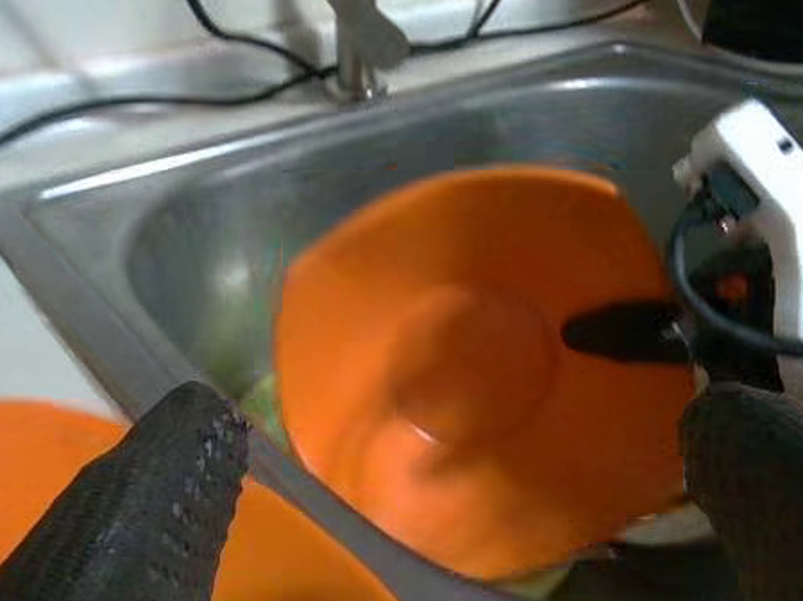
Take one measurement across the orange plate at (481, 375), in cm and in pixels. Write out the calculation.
Actual span: about 20.3 cm
Endpoints: (432, 177), (530, 569)
Apparent span = sqrt((530 - 432)^2 + (569 - 177)^2) = 404 px
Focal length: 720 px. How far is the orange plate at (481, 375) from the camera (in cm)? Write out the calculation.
Depth = focal length * actual span / apparent span = 720 * 20.3 / 404 = 36.2 cm
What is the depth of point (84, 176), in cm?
39.0
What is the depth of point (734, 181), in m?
0.261
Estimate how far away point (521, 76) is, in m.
0.549
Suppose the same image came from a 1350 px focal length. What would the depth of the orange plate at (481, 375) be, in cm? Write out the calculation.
Depth = focal length * actual span / apparent span = 1350 * 20.3 / 404 = 67.8 cm
